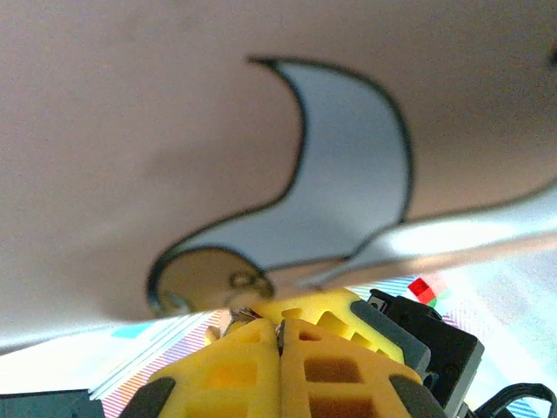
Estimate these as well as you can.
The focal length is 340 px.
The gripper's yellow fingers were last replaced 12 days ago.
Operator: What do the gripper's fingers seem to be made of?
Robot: Molded plastic or rubber
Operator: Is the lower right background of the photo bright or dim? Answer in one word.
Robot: Bright
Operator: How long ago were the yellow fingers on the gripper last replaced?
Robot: 12 days ago
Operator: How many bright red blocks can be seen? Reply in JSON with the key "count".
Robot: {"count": 1}
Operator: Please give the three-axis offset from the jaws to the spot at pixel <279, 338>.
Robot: 0.000 m to the left, then 0.012 m up, then 0.011 m back
